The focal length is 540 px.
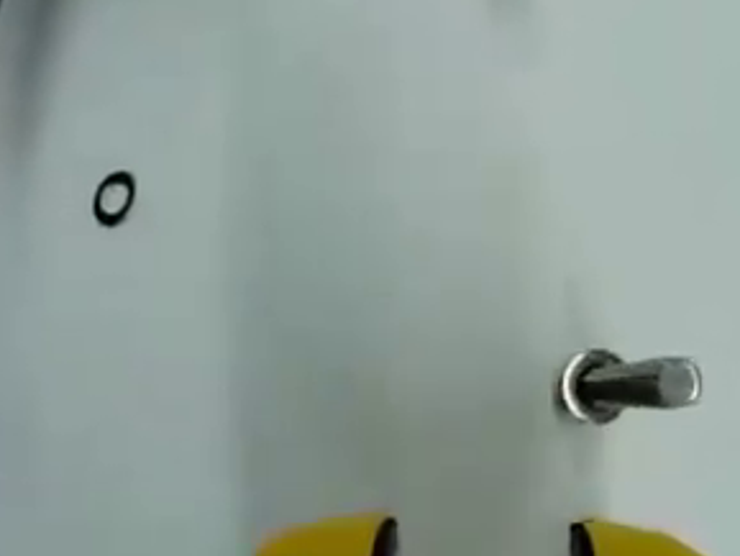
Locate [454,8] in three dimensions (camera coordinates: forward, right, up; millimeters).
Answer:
(168, 26, 92)

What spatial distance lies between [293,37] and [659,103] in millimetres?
125

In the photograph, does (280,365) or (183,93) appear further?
(183,93)

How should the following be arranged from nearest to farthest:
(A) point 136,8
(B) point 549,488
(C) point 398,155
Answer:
(B) point 549,488 → (C) point 398,155 → (A) point 136,8

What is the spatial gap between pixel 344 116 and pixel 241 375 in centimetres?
8.3

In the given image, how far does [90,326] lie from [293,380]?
0.237 feet

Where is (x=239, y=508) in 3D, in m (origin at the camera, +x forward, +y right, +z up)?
(0.142, -0.039, -0.065)

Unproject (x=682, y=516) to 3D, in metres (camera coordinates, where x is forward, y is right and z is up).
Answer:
(0.125, 0.086, -0.068)

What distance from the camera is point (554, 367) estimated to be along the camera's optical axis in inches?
5.48

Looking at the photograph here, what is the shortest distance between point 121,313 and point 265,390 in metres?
0.055

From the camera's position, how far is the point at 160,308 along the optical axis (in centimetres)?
15.8

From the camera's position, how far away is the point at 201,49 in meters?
0.178

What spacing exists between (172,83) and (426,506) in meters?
0.160

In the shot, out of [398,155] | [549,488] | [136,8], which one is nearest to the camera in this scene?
[549,488]

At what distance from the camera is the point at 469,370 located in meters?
0.142

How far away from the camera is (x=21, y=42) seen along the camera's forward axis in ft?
0.648

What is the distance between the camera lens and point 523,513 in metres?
0.132

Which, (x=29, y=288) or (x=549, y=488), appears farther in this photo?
(x=29, y=288)

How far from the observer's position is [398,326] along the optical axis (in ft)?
0.483

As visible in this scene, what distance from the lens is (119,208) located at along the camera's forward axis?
0.168 metres

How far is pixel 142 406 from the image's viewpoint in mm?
152
